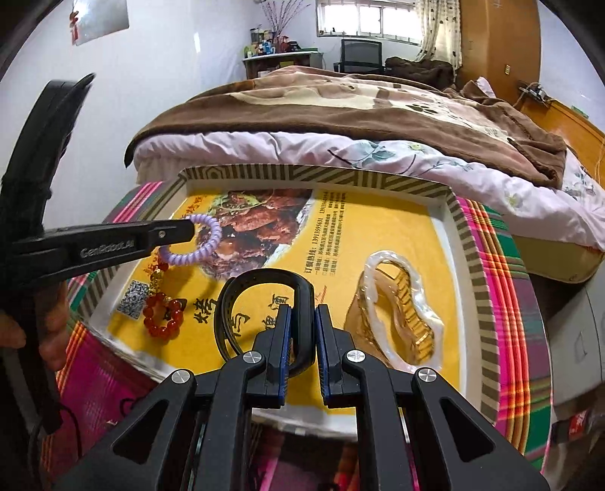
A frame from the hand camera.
Check: the spot at (x=182, y=130) nearer than 1000 millimeters to camera? (Y/N)
Answer:
Y
Now determine: the spot at (x=216, y=256) or the spot at (x=264, y=304), which is farther from the camera?
Answer:
My answer is the spot at (x=216, y=256).
From this vantage point, how far off is the spot at (x=478, y=115), in mm?
Answer:
Roughly 830 millimeters.
The spot at (x=216, y=256) and the spot at (x=182, y=130): distance, in mm?
Answer:
About 580 millimeters.
For the log: distance between the spot at (x=459, y=329) and the spot at (x=264, y=304), in mm?
Answer:
Roughly 155 millimeters in a straight line.
What depth does the camera see the spot at (x=459, y=329) at, in mm?
Answer:
It's about 143 millimeters away.
Guess how far the spot at (x=212, y=81) is from the lens. Report lengths in mm.
Answer:
I'd estimate 1503 millimeters.
